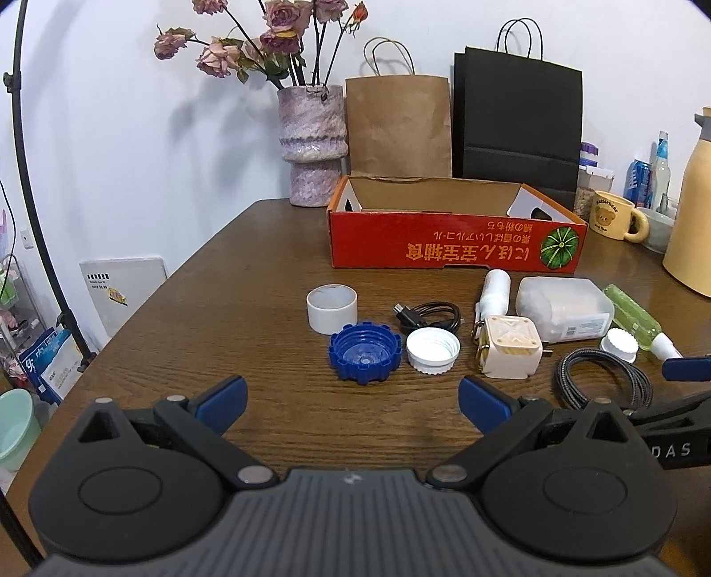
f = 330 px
Q1. is the spot at pixel (437, 456) more distant from the lens than the spot at pixel (549, 549)
(Y/N)
A1. Y.

Q2. The spot at pixel (176, 274): how much farther than the spot at pixel (122, 425)? (Unit: mm) Reply in plain English.
A2. The range offset of the spot at pixel (176, 274) beyond the spot at pixel (122, 425) is 336 mm.

Q3. Of the spot at pixel (443, 105) and the spot at pixel (476, 329), is the latter farther from the camera? (Y/N)
A3. N.

Q4. What's the distance from my viewpoint to the spot at pixel (543, 332)? (Unit: mm) Reply in plain English.
A4. The z-distance from the camera to the spot at pixel (543, 332) is 249 mm.

